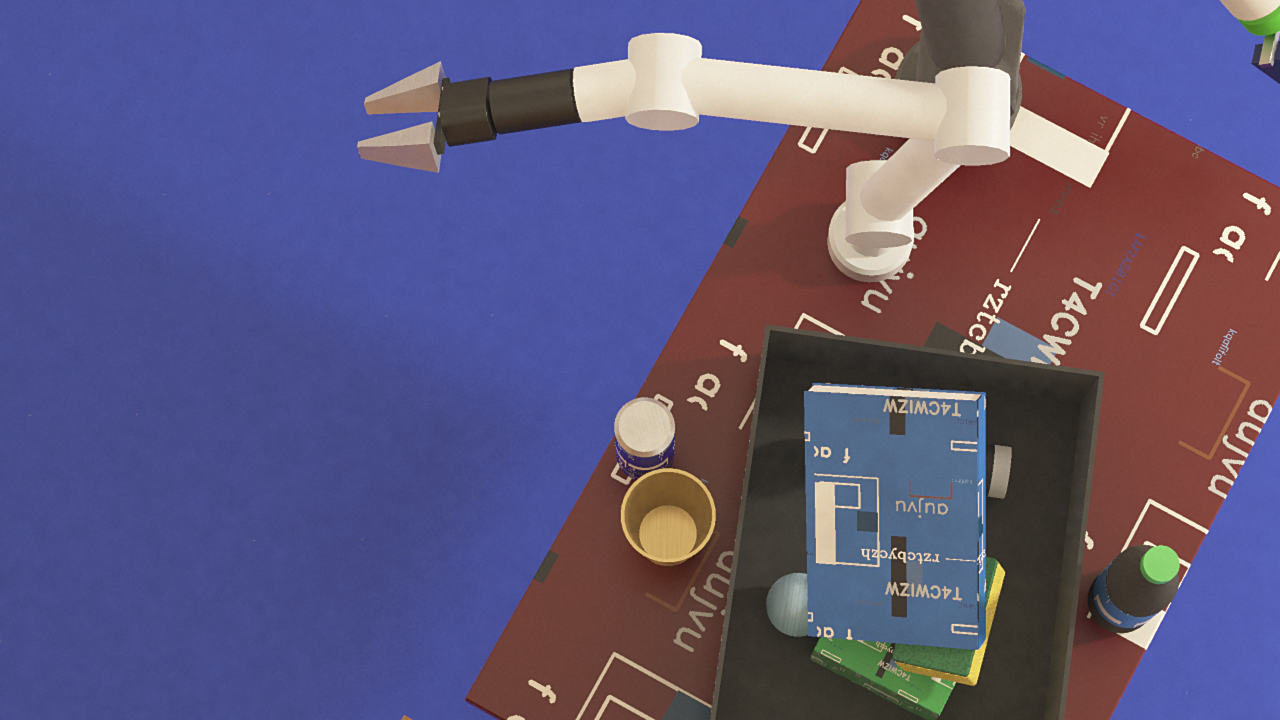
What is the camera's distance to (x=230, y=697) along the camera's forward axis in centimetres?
339.3

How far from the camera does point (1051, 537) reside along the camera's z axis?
2.777 metres

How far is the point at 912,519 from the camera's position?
261.0cm

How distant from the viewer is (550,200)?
3.510 meters

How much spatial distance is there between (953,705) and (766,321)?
39.0cm

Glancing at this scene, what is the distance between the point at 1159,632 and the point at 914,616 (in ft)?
2.775

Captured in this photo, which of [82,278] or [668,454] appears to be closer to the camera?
[668,454]

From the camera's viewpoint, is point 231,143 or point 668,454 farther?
point 231,143

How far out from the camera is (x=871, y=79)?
2440mm

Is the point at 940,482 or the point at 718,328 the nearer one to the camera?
the point at 940,482

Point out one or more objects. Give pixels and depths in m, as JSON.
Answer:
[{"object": "bottle", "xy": [1134, 588], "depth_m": 2.598}, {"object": "book", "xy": [896, 514], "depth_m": 2.614}]

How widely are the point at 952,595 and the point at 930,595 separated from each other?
0.063ft

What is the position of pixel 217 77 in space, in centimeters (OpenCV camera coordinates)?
(-48.8, -32.7, 354.3)

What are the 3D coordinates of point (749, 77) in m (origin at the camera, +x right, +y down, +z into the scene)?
(0.088, -0.226, 2.451)

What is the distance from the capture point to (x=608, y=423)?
11.335ft

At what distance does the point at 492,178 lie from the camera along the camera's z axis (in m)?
3.516

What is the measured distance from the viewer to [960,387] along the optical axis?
2.806m

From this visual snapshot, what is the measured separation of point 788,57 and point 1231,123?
515 millimetres
